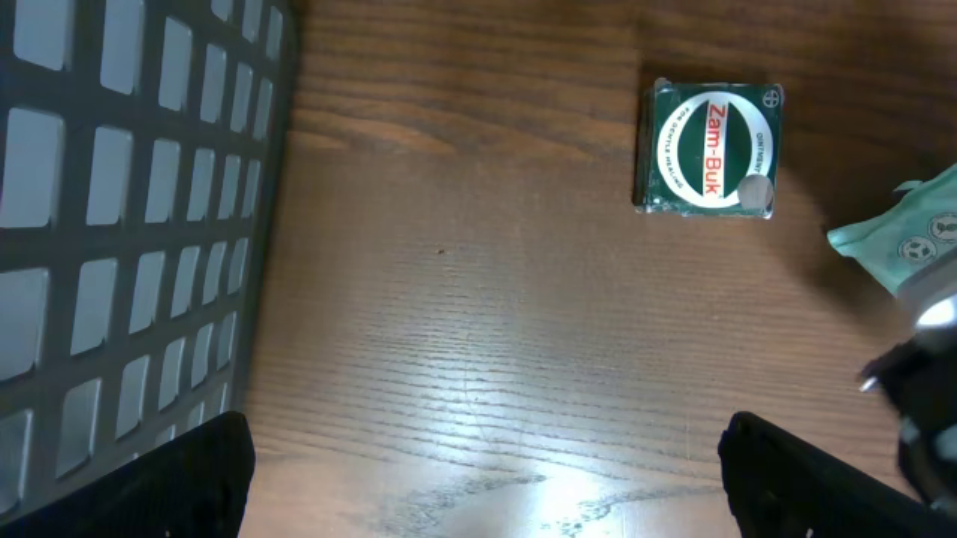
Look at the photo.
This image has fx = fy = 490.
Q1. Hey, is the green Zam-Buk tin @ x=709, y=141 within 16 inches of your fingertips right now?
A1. yes

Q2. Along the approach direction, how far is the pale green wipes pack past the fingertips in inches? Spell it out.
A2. five inches

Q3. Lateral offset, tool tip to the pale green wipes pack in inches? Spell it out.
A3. right eight inches

